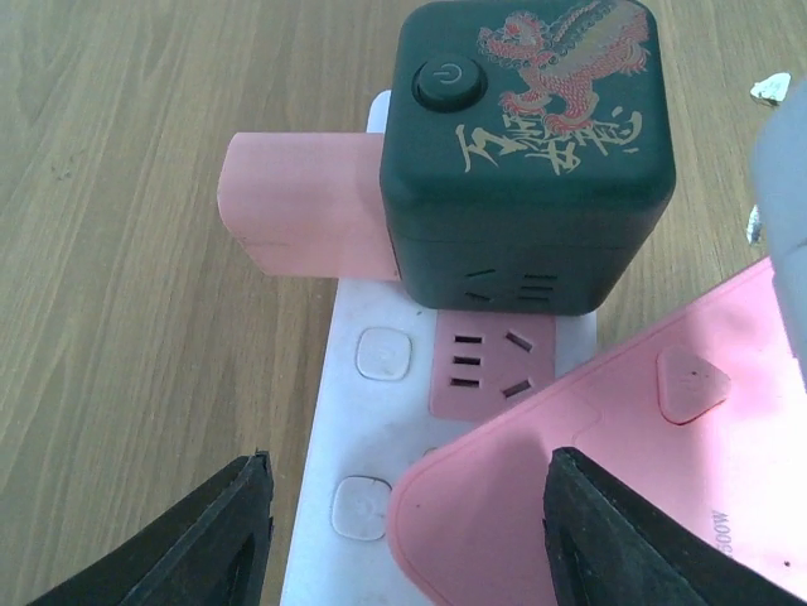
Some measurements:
Looking at the image, the long white power strip is positioned relative to the dark green cube adapter in this vertical direction: down.
Along the image's vertical axis, the pink block at pixel [300, 205] is displaced from the long white power strip in this direction: up.
As viewed by the camera, the gripper fingers sit, relative to the dark green cube adapter, on the left.
To line the pink block at pixel [300, 205] up with the gripper, the robot's other arm would have to move it in this image to the right.
Pushing the long white power strip to the dark green cube adapter moves it, in depth from the camera, closer
In this photo, the way the long white power strip must go, left or right, to reach the dark green cube adapter is right.
